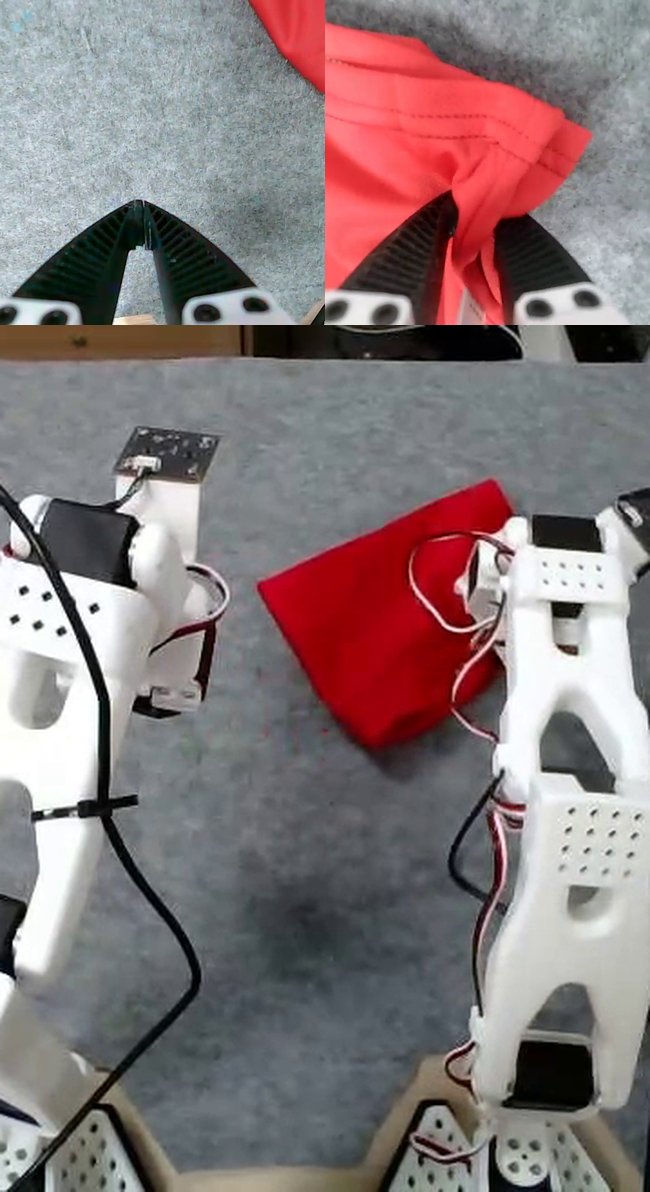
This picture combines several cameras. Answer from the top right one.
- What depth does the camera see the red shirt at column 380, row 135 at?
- About 122 mm.
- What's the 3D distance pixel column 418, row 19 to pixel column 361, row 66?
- About 27 mm.
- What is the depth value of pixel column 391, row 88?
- About 111 mm.
